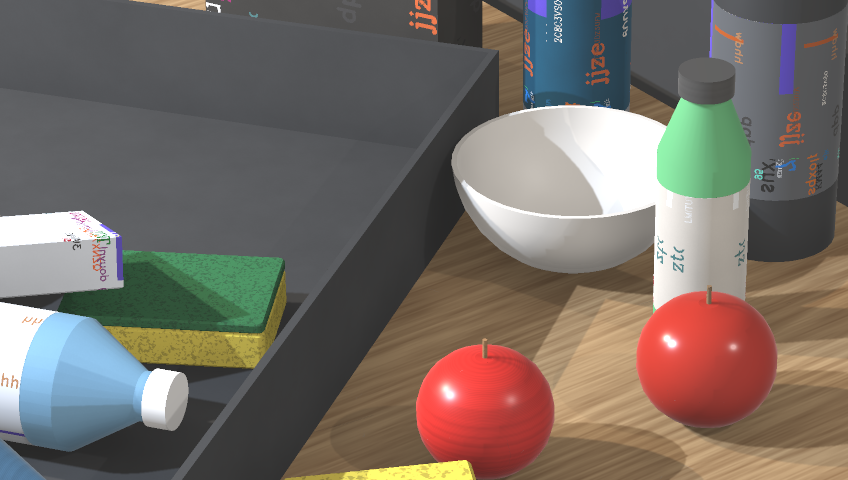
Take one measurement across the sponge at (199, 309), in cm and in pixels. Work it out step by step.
True span ≈ 12.1 cm
Edge pixels: (60, 303), (282, 314)
Apparent span = √((282 - 60)² + (314 - 303)²) = 222 px
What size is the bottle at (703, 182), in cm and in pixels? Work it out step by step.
True span ≈ 12.7 cm
Edge pixels: (700, 290), (707, 57)
Apparent span = √((707 - 700)² + (290 - 57)²) = 233 px
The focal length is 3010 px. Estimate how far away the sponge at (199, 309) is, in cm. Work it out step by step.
Distance from the camera = focal length × true span / apparent span = 3010 × 12.1 / 222 = 164.1 cm
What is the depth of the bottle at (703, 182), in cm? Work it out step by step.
Distance from the camera = focal length × true span / apparent span = 3010 × 12.7 / 233 = 164.1 cm
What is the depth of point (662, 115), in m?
1.887
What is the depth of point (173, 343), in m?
1.620
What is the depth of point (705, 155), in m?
1.587
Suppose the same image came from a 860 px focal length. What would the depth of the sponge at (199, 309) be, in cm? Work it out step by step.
Distance from the camera = focal length × true span / apparent span = 860 × 12.1 / 222 = 46.9 cm
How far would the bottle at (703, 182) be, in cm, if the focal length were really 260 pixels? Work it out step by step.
Distance from the camera = focal length × true span / apparent span = 260 × 12.7 / 233 = 14.2 cm
